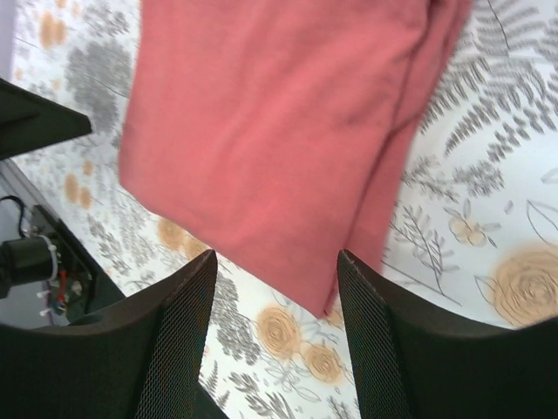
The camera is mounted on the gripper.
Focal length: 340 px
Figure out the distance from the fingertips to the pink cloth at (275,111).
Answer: 11.4 cm
